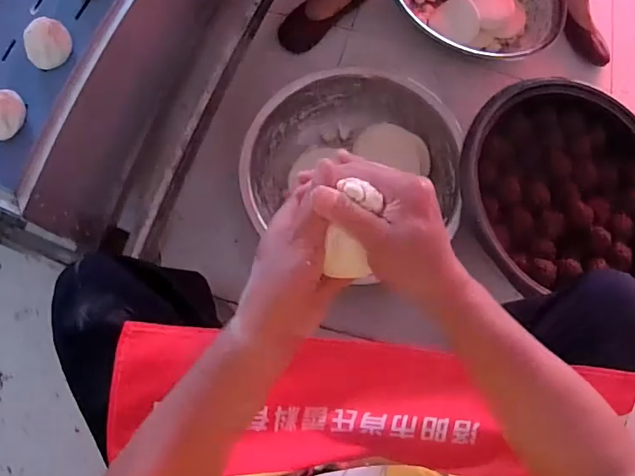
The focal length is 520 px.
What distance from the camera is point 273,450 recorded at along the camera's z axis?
1.626 feet

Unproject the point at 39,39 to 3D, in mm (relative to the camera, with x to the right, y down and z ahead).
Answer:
(-373, -263, 585)

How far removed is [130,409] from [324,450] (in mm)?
195

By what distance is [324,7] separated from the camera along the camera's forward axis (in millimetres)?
938

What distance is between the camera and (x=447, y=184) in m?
0.868

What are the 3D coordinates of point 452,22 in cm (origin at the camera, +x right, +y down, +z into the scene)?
(27.0, -44.7, 98.3)

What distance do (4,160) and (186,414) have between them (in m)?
0.473

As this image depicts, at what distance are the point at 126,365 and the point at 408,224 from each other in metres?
0.290

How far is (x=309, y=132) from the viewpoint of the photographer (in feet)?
3.173

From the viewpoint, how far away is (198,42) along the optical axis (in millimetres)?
767

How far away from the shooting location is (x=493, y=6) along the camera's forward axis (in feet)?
3.188

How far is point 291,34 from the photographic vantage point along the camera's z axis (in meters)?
0.972

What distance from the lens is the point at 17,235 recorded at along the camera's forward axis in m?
0.718

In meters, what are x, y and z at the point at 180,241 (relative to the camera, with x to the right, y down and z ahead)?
(-0.243, 0.006, 0.908)

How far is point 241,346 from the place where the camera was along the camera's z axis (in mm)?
332

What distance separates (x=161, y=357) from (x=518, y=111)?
0.762 metres

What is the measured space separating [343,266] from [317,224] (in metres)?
0.035
